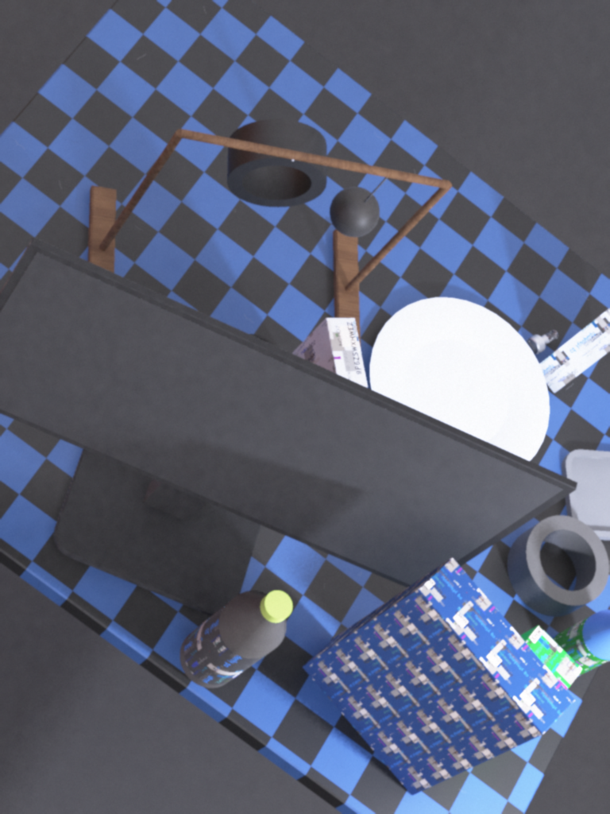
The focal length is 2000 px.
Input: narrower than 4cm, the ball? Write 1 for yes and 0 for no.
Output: 0
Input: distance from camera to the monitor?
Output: 202cm
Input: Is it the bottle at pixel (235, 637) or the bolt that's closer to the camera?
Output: the bottle
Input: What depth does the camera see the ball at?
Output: 223cm
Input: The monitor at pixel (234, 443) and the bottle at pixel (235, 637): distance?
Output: 20cm
